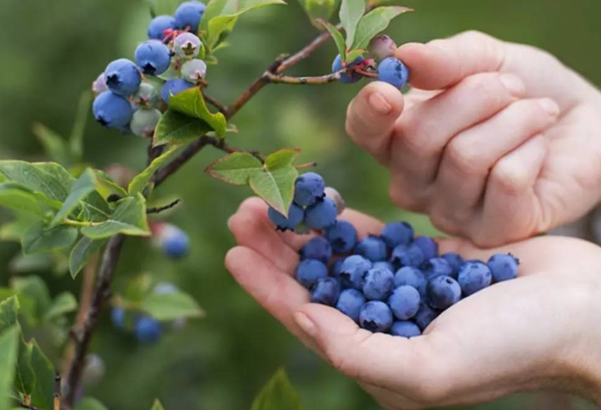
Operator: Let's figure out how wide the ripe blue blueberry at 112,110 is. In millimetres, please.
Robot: 14 millimetres wide.
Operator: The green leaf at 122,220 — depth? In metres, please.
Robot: I'd estimate 0.435 metres.
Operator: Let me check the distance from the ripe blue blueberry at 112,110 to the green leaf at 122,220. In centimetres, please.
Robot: Estimated: 6.6 centimetres.
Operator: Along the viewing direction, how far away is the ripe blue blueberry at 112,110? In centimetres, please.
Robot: It's roughly 48.2 centimetres from the lens.
